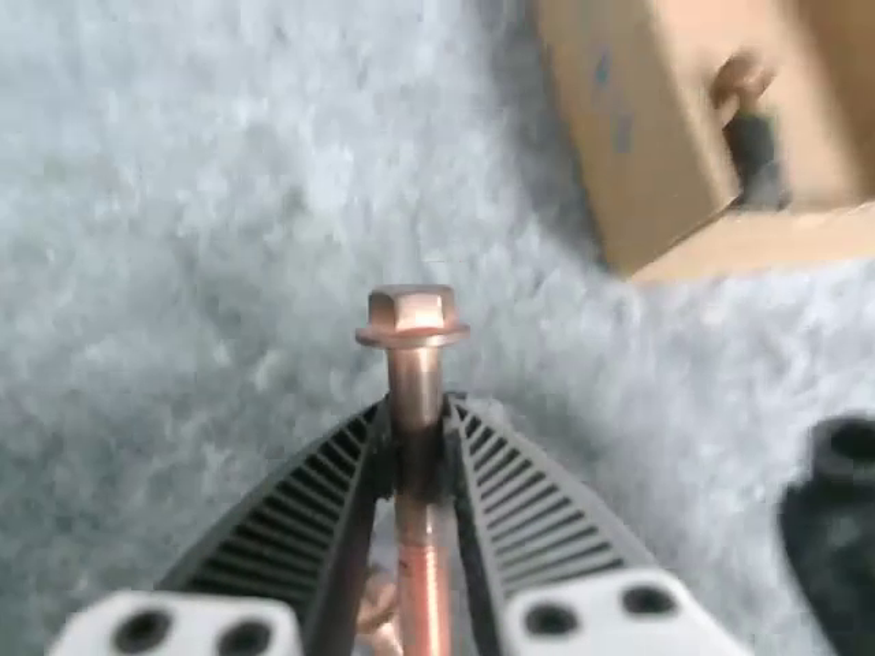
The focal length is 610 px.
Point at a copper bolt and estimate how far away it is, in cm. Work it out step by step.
Position in the image: (743, 78)
Edge pixels: (718, 70), (762, 94)
Size in the image = sqrt((762 - 718)^2 + (94 - 70)^2) = 50 px
True size ≈ 1.8 cm
Distance from the camera = focal length * true size / size in the image = 610 * 1.8 / 50 = 22.0 cm
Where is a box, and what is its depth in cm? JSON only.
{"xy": [633, 64], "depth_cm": 17.6}
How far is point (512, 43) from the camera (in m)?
0.22
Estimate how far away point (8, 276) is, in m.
0.15
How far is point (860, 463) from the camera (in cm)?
11.1
